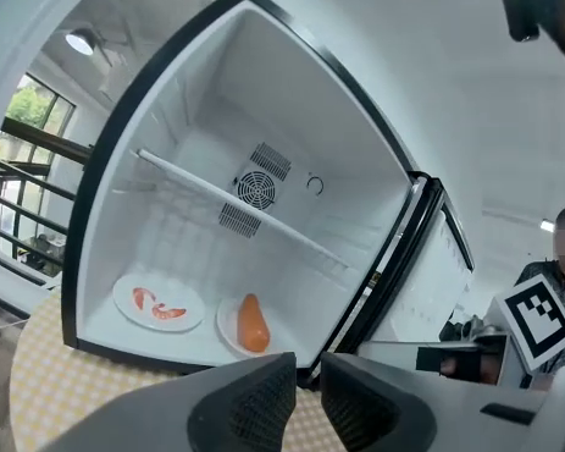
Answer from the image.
Find the distance between the point at column 397, row 238 and the camera.
=> 0.294 m
How far off is the point at column 158, row 192 from whoever took this picture?
=> 0.327 m
Can you tell if the point at column 171, row 241 is closer to the camera than the point at column 426, row 236?
=> no
